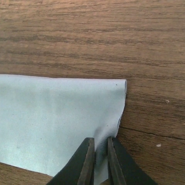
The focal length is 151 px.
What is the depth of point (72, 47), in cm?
11.9
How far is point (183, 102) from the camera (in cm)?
9.2
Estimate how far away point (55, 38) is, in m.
0.125
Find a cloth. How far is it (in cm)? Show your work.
Position in the image: (45, 120)
Opposite edges: (46, 174), (51, 78)
Size in pixels = sqrt((51 - 46)^2 + (174 - 78)^2) = 96 px
Actual size: about 7.0 cm
Depth = focal length * actual size / size in pixels = 151 * 7.0 / 96 = 11.0 cm
